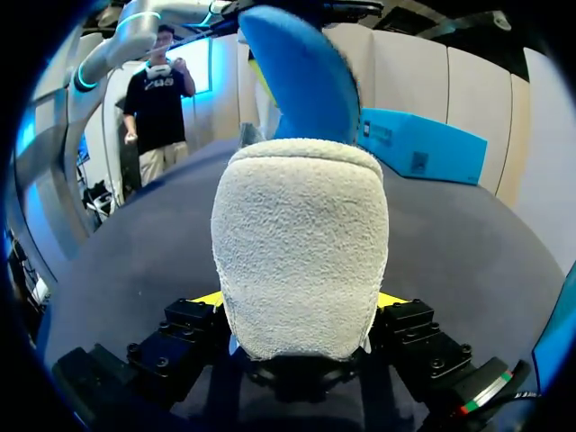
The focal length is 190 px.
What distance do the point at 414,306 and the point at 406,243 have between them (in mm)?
143

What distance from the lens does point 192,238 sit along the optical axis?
202mm

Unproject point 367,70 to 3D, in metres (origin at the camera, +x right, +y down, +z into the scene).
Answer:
(0.638, -1.437, 1.297)

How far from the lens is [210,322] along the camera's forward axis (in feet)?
0.208

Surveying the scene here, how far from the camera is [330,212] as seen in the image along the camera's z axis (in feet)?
0.157

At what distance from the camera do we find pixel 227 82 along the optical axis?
1.419 metres

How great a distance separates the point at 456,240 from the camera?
0.187 meters

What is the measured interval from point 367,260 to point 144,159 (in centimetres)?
131.2

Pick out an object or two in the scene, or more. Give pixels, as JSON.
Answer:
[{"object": "blue insole", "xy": [301, 76]}]

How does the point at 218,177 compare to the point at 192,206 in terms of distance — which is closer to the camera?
the point at 192,206

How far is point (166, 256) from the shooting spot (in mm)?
174

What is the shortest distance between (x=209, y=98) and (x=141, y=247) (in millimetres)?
1947

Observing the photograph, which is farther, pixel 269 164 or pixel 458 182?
pixel 458 182

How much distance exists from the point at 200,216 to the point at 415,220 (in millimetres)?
300

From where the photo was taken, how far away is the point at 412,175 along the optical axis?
1.177 ft

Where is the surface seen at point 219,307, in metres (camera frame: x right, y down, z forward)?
(-0.037, 0.039, 0.074)

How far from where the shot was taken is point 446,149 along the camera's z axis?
0.319 m

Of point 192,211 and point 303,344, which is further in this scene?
point 192,211
